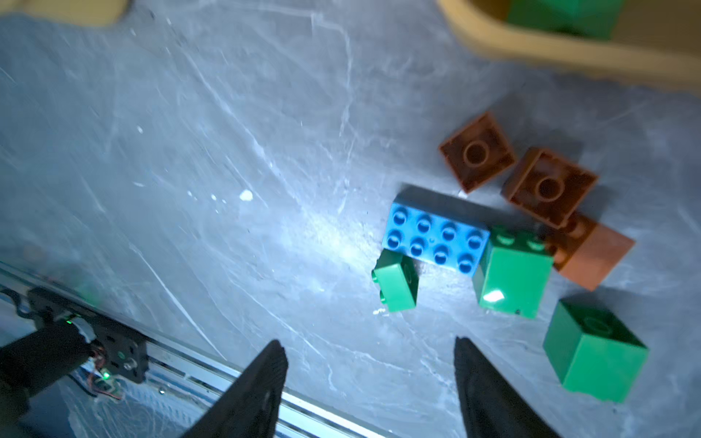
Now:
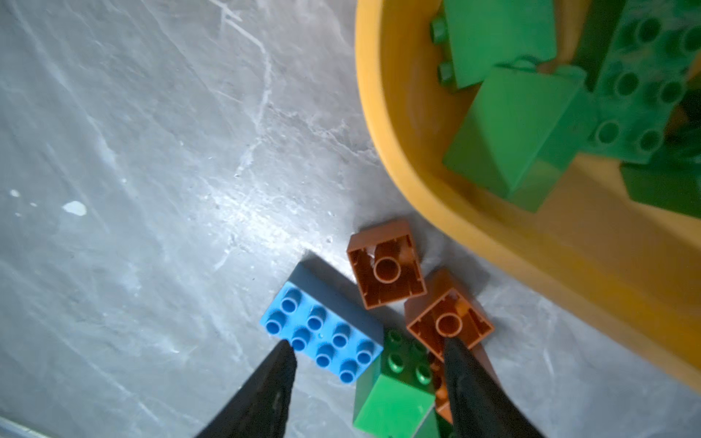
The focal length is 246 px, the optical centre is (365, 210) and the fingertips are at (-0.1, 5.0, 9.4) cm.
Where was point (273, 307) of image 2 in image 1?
[388, 226]
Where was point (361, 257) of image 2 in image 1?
[451, 150]
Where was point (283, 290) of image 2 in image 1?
[392, 210]
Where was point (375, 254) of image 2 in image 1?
[462, 143]
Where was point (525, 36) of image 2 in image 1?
out of view
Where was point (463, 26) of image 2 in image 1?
out of view
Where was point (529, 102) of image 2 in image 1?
out of view
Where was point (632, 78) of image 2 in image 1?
out of view
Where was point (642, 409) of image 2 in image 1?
out of view
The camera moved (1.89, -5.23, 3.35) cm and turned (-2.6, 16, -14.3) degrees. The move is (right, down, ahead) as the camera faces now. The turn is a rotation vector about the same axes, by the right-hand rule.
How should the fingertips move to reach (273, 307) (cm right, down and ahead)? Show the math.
Same point in image 1: (388, 226)
Lens distortion: small
Without the rotation = (388, 226) rotated by (2.6, -16, 14.3) degrees = (316, 212)
Parallax in y = 212 - 307 = -95 px
Pixels from centre = 212 - 210 = 2 px
Depth = (focal length * move down - pixels from centre * move ahead) / parallax = (246 * (-5.23) - 2 * 3.35) / (-95) = (-1286.58 - 6.7) / (-95) = -1293.28 / (-95) = 13.6 cm
Right of the camera: about -5.1 cm
Down from the camera: about 5.1 cm
From the fingertips = (right, down, depth) - fingertips = (-5.1, 5.1, 13.6) - (-0.1, 5.0, 9.4) = (-5.0, 0.1, 4.2) cm
Is that point where the fingertips would close? no
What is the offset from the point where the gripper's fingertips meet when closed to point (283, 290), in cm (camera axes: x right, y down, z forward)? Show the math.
Same point in image 1: (392, 210)
Lens distortion: small
Without the rotation = (392, 210) rotated by (2.6, -16, 14.3) degrees = (324, 197)
Parallax in y = 197 - 290 = -93 px
Pixels from centre = 197 - 210 = -13 px
Depth = (focal length * move down - pixels from centre * move ahead) / parallax = (246 * (-5.23) - (-13) * 3.35) / (-93) = (-1286.58 - (-43.55)) / (-93) = -1243.03 / (-93) = 13.4 cm
Right of the camera: about -4.5 cm
Down from the camera: about 4.1 cm
From the fingertips = (right, down, depth) - fingertips = (-4.5, 4.1, 13.4) - (-0.1, 5.0, 9.4) = (-4.4, -0.9, 4.0) cm
Is that point where the fingertips would close? no
